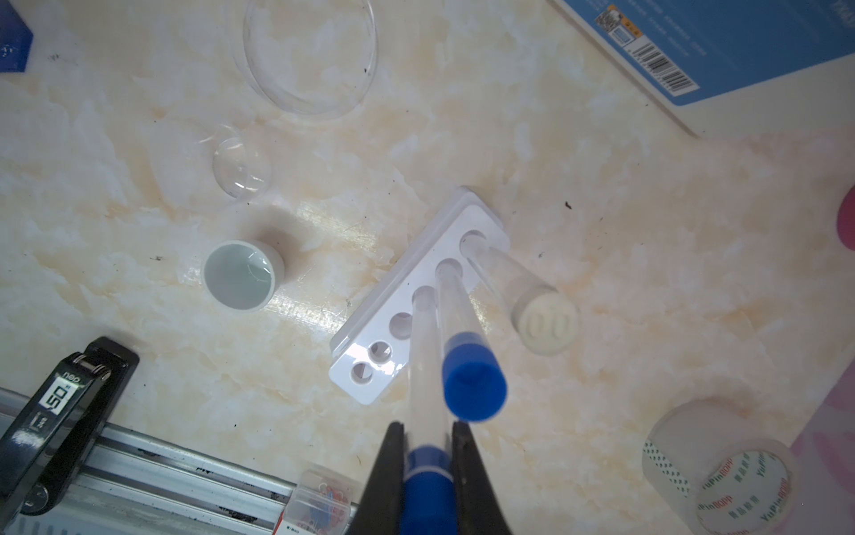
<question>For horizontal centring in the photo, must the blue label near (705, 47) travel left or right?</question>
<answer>left</answer>
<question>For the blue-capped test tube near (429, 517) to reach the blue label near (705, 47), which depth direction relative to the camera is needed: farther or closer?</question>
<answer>farther</answer>
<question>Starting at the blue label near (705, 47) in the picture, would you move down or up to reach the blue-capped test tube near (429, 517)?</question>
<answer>down</answer>
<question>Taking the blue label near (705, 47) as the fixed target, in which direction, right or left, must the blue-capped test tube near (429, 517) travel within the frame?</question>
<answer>right</answer>
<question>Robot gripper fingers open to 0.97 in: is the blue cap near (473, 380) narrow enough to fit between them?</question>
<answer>yes</answer>
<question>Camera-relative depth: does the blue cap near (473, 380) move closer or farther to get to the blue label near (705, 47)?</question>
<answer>farther</answer>
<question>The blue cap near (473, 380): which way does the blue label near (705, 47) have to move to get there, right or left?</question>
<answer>left</answer>
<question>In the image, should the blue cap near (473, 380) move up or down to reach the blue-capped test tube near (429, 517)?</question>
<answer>down</answer>
